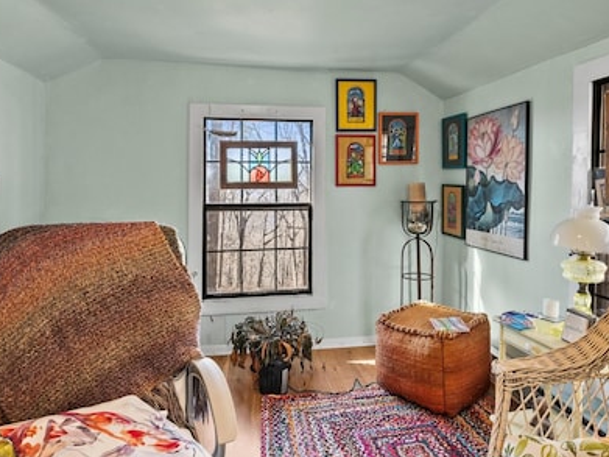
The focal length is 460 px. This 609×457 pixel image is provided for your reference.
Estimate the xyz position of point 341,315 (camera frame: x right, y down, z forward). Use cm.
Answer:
(32, 71, 381)

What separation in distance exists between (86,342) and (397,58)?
9.25 ft

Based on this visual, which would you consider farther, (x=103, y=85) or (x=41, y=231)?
(x=103, y=85)

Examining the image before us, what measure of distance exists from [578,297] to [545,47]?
4.54 feet

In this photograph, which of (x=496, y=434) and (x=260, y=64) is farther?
(x=260, y=64)

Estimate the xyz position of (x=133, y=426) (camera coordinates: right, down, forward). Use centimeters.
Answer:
(-41, 48, 116)

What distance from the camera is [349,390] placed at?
9.67 ft

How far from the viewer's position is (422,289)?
3896 millimetres

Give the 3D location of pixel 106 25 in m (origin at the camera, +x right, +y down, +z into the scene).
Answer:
(-1.16, -1.20, 2.68)

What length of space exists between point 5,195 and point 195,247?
1248 mm

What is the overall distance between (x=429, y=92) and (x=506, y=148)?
109cm

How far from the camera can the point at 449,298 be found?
12.5 feet

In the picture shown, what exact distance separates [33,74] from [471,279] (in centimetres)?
343

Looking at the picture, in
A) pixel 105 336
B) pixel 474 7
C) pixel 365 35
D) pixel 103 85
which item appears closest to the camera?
pixel 105 336

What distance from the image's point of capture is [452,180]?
12.1ft

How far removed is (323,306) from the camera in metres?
3.76

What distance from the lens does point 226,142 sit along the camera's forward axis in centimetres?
359

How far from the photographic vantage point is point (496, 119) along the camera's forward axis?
3058 mm

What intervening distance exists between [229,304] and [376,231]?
1.32m

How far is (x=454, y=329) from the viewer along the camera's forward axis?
8.47 feet

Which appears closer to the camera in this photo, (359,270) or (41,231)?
(41,231)

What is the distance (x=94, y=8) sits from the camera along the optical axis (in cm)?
243

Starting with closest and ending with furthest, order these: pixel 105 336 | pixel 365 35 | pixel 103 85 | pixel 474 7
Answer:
pixel 105 336
pixel 474 7
pixel 365 35
pixel 103 85
